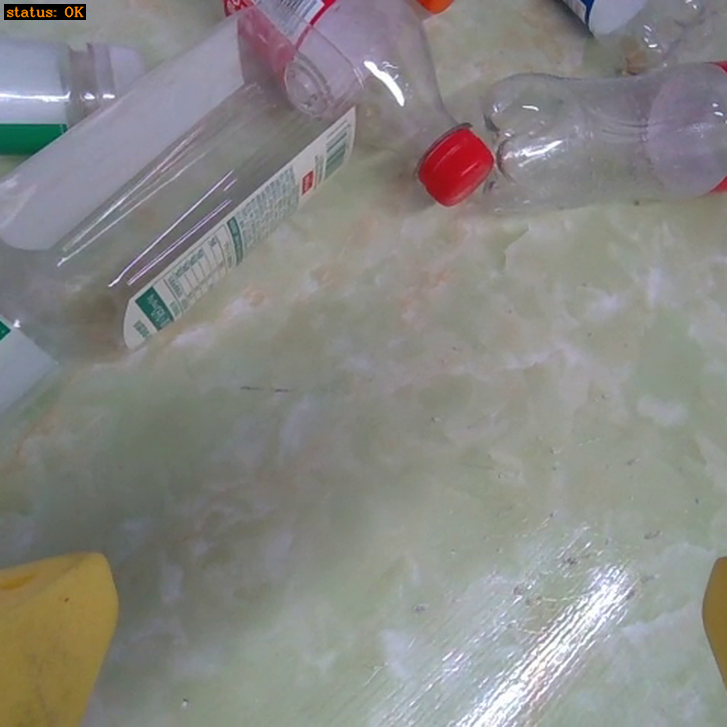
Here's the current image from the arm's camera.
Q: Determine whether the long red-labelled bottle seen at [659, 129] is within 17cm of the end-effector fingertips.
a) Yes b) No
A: b
